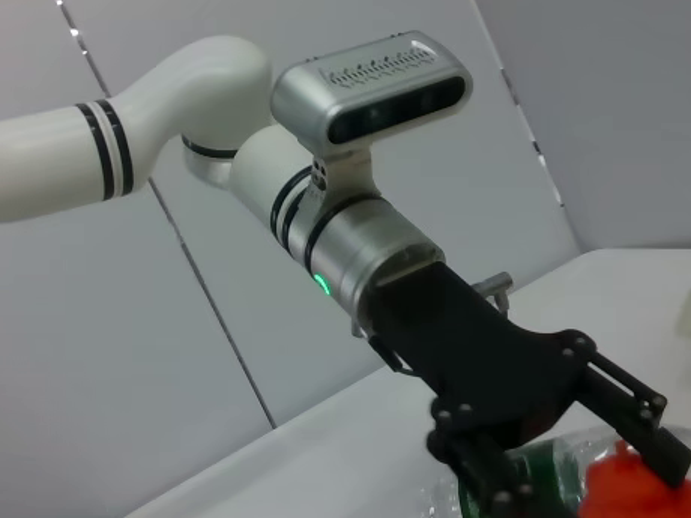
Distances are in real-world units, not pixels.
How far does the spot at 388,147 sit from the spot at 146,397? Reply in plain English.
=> I'd say 14.0 in.
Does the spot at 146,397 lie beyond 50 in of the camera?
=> No
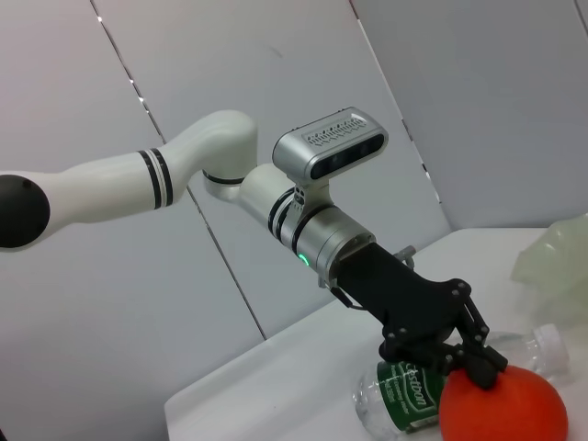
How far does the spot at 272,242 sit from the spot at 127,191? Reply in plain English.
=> I'd say 17.0 in.
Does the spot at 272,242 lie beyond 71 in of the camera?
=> No
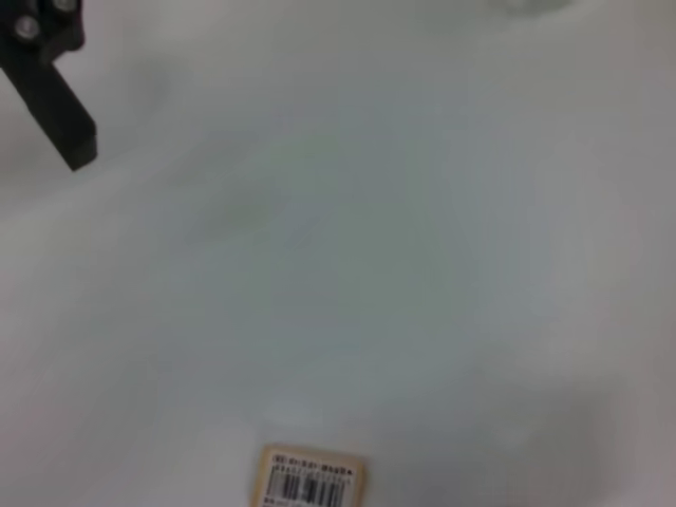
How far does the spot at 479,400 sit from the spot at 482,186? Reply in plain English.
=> I'd say 2.9 in.
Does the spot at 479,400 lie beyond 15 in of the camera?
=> No
